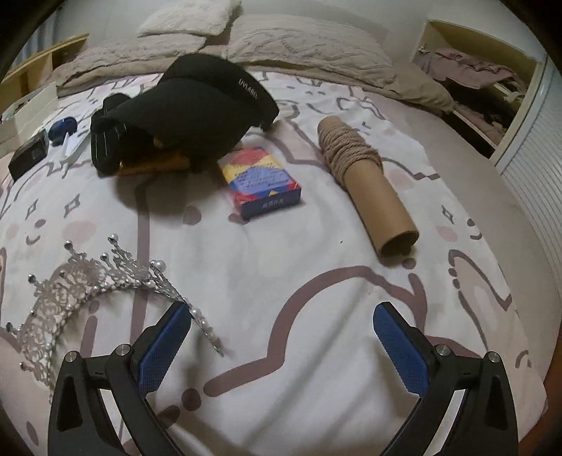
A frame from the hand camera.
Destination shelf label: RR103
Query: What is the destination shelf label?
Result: RR103
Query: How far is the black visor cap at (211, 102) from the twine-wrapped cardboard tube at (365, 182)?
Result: Approx. 17cm.
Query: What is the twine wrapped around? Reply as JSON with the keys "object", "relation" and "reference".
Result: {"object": "twine", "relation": "wrapped around", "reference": "cardboard tube"}
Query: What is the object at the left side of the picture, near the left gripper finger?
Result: It is a silvery, sparkly tiara with ball-tipped points.
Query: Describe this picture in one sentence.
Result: A bed or similar soft surface with a patterned cover holds a silvery tiara, a black cap, a small colourful box and a cardboard tube wrapped in twine, with dark gripper fingers in the foreground.
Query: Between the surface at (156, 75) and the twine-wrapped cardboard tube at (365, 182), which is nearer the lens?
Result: The twine-wrapped cardboard tube at (365, 182).
